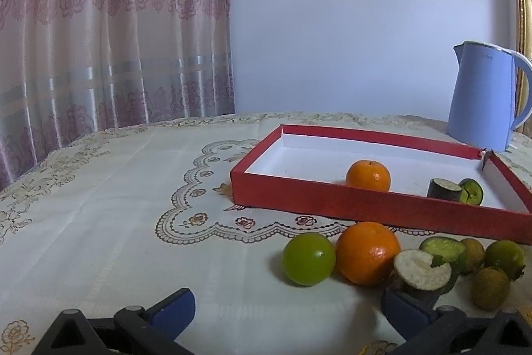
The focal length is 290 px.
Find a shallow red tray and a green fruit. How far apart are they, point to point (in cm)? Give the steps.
Shallow red tray: at (377, 207), depth: about 23.7 cm
Green fruit: at (309, 259), depth: about 17.1 cm
Offset across the image: about 7.0 cm
Depth offset = 23.7 - 17.1 = 6.6 cm
Straight-line distance = sqrt(offset across the image^2 + depth offset^2) = sqrt(7.0^2 + 6.6^2) = 9.6 cm
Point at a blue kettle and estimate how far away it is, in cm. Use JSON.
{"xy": [484, 98], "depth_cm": 45.8}
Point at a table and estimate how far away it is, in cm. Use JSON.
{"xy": [105, 207], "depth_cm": 27.0}
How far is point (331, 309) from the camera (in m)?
0.17
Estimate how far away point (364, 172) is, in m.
0.26
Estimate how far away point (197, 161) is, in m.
0.38
